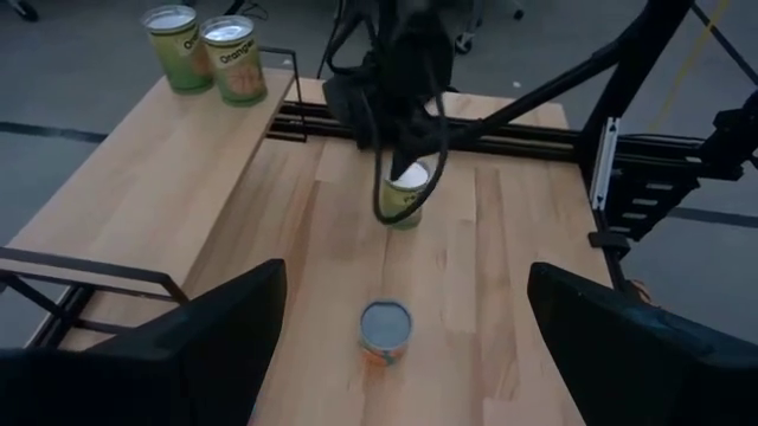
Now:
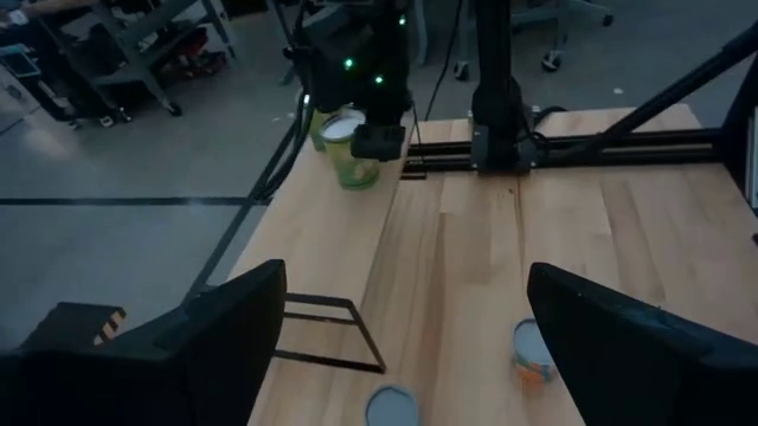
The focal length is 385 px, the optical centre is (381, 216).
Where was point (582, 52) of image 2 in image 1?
[491, 40]
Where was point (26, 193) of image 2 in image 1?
out of view
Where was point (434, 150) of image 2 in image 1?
[316, 112]
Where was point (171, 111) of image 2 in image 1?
[21, 14]
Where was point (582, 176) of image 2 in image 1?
[459, 160]
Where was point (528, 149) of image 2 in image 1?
[416, 126]
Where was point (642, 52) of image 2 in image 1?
[541, 51]
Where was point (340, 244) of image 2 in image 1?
[175, 205]
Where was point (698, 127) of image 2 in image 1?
[565, 127]
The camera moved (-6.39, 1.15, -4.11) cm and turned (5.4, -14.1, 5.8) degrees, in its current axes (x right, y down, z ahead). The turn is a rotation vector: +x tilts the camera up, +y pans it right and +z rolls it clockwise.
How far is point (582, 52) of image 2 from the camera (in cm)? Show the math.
In image 1: (491, 40)
Lens distortion: small
Corrected for the turn = (491, 40) rotated by (-5.4, 14.1, -5.8) degrees = (578, 52)
Parallax in x = 578 - 582 = -4 px, too small to triangulate
Estimated depth ~ 259.2 cm
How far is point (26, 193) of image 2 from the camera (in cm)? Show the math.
In image 1: out of view, so can't triangulate
Estimated depth ~ 301.5 cm
